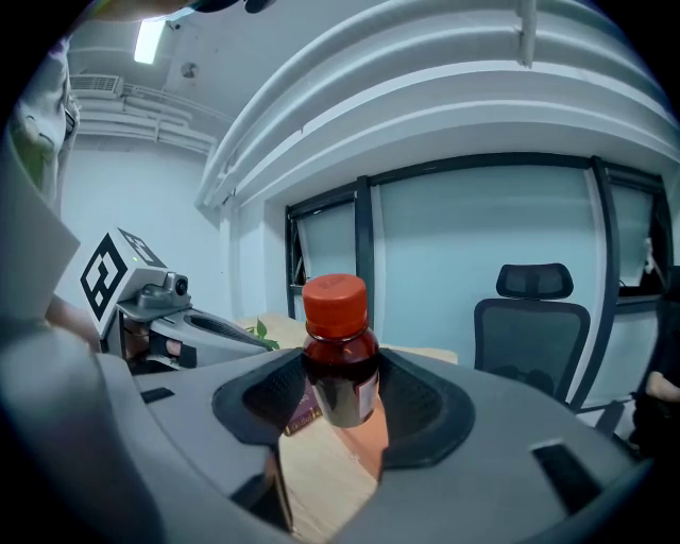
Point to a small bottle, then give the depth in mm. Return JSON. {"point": [340, 355], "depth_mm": 77}
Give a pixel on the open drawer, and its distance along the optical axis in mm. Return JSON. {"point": null, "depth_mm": null}
